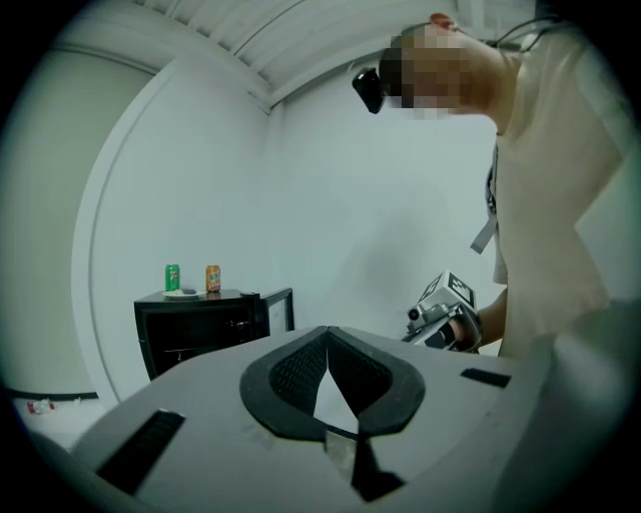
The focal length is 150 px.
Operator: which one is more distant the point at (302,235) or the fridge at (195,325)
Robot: Probably the point at (302,235).
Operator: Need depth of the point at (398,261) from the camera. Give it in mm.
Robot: Around 597 mm.
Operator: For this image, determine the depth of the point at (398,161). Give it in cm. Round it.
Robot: Around 61 cm.
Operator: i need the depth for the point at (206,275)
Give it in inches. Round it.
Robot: Somewhere near 22 in.
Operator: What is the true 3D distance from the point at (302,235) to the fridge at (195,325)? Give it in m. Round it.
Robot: roughly 0.68 m
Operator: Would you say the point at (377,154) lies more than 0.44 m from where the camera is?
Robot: yes
